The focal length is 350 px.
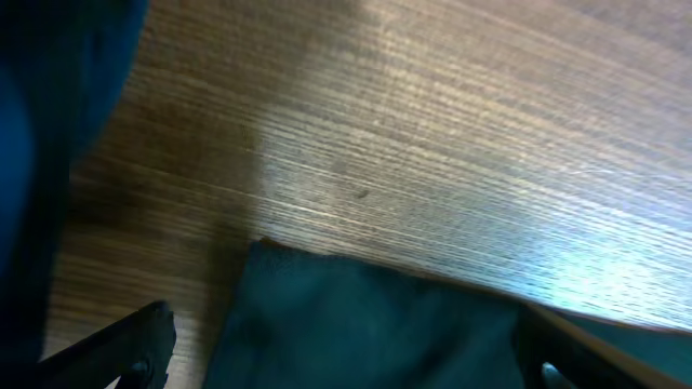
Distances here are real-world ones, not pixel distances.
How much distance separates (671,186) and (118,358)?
8.48 inches

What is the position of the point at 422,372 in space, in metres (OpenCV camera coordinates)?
(0.031, 0.072, 0.142)

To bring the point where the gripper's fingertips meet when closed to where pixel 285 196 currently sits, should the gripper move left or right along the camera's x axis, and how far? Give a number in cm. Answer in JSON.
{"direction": "left", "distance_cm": 2.2}

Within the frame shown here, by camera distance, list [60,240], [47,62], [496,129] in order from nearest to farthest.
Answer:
1. [47,62]
2. [60,240]
3. [496,129]

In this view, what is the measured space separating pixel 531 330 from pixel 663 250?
4.76 inches

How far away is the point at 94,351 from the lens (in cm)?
6.6

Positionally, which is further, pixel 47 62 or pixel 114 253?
pixel 114 253

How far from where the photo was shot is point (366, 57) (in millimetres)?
134

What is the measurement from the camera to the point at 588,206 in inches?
5.93

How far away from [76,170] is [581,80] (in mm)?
199

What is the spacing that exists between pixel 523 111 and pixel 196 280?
14.5 centimetres

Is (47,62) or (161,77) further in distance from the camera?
(161,77)

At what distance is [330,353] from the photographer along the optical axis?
13.6 centimetres

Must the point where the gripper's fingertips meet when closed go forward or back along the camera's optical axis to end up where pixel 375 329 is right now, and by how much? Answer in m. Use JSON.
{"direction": "forward", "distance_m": 0.043}

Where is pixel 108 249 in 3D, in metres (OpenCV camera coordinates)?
(-0.084, 0.019, 0.123)

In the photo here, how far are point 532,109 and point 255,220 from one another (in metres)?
0.121

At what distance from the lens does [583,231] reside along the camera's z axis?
151mm

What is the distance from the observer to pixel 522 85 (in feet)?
0.472

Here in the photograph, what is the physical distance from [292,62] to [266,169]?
0.134 ft

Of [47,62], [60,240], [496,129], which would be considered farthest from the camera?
[496,129]

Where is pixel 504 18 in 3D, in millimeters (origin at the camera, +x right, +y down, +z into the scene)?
(64, -72, 141)

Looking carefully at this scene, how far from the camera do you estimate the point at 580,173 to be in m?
0.149

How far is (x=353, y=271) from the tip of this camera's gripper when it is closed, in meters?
0.041

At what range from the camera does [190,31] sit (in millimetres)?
124

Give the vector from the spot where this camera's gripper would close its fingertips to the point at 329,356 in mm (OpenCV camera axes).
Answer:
(-6, 29, 41)

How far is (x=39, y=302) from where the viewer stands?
0.393 ft
